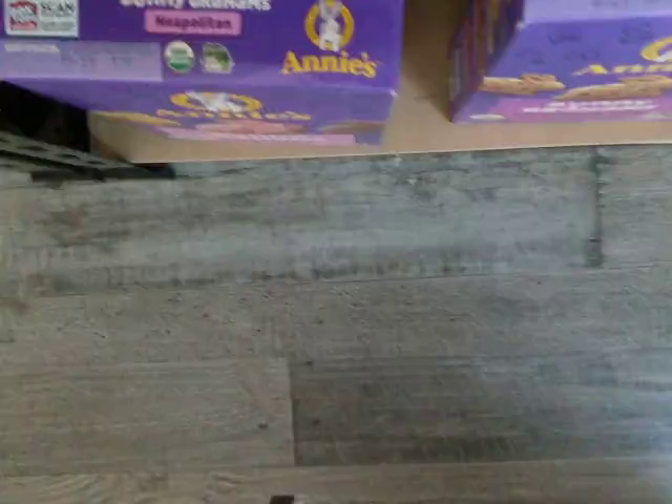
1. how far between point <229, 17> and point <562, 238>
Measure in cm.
roughly 34.0 centimeters
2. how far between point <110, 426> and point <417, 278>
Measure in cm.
roughly 26.7 centimeters
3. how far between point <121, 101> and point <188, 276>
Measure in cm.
roughly 25.4 centimeters
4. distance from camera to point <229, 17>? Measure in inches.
roughly 8.3 inches
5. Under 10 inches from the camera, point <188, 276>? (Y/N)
N
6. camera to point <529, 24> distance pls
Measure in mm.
roughly 213 millimeters
